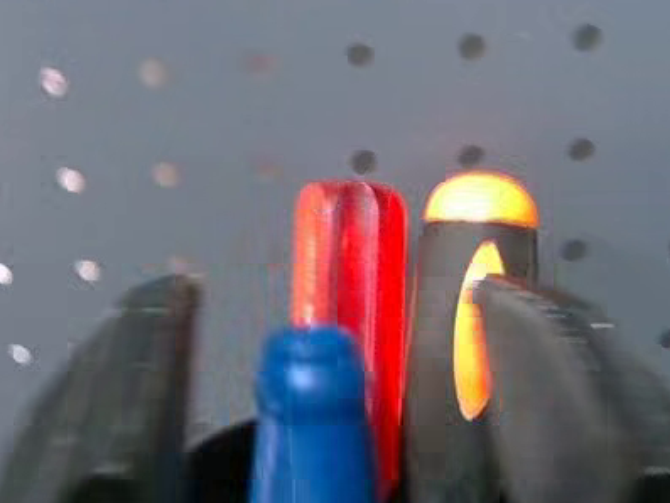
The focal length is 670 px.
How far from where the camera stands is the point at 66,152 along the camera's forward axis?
0.534ft

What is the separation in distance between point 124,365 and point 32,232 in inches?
4.35

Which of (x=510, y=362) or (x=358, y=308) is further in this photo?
(x=358, y=308)

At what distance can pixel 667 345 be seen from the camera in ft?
0.601

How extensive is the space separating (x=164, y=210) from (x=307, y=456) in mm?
89

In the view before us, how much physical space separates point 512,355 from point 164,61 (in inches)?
4.20

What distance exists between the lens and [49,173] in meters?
0.164

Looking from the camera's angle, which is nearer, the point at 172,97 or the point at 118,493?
the point at 118,493

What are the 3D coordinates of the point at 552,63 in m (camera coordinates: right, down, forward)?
(0.050, -0.043, 0.156)

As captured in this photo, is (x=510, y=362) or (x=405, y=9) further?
(x=405, y=9)

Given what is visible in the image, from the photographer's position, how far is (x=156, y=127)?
161 mm

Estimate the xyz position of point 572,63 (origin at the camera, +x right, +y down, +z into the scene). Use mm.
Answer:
(54, -43, 156)

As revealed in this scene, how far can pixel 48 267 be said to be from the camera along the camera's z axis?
0.173m

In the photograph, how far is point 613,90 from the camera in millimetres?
158

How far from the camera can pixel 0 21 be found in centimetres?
15.1

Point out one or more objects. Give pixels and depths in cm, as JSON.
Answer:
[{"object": "red screwdriver", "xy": [336, 272], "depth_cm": 12.5}]

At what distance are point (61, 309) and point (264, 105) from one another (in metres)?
0.079

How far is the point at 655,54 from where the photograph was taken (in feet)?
0.509
